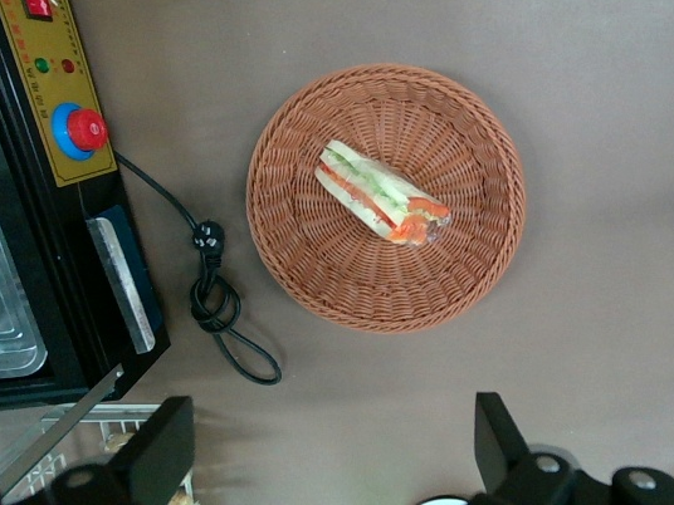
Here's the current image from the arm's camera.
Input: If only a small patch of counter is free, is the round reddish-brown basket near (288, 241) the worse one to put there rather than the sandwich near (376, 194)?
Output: Yes
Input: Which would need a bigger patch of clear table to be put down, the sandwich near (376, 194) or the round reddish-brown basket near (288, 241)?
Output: The round reddish-brown basket
